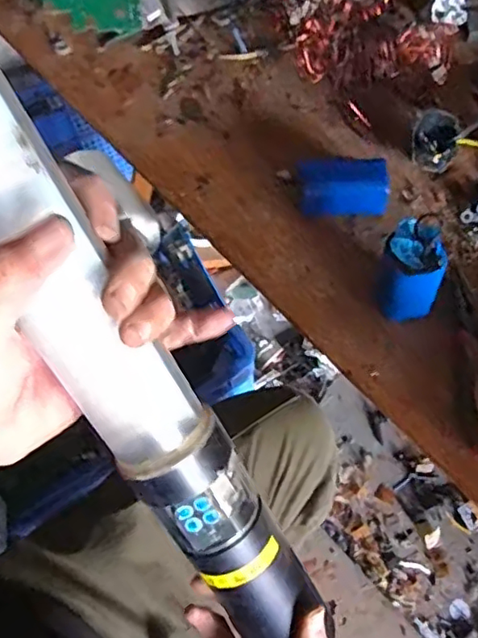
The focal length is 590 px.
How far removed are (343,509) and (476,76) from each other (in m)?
0.773

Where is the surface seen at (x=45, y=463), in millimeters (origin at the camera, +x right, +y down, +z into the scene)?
(-233, 177, 722)

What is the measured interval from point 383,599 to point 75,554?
0.674m

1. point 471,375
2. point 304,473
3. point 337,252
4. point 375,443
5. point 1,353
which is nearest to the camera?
point 1,353

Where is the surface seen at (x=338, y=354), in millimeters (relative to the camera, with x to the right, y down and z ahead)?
(76, 28, 446)

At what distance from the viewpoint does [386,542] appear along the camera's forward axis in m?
1.039

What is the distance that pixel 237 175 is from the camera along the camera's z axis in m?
0.531

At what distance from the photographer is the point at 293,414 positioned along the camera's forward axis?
63.2cm

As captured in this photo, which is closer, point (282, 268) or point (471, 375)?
point (471, 375)

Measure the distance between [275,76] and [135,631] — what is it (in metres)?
0.527

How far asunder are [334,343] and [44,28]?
0.460 meters

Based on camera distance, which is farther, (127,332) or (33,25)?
(33,25)

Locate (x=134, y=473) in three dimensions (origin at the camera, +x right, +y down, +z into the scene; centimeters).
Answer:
(-4.8, 7.2, 27.4)

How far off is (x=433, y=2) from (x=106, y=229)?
483 millimetres

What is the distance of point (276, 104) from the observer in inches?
22.32

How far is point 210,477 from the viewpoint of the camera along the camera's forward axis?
28.1 cm

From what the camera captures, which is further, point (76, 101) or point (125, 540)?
point (76, 101)

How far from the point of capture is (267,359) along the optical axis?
1.255 meters

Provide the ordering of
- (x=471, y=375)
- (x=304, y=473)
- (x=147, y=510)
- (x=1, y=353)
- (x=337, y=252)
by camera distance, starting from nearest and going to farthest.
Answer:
(x=1, y=353) → (x=471, y=375) → (x=337, y=252) → (x=147, y=510) → (x=304, y=473)

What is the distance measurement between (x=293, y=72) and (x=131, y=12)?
0.554 feet

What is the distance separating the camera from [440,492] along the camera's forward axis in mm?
1074

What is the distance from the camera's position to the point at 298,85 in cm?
57.9

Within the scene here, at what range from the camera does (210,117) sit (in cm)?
56.9
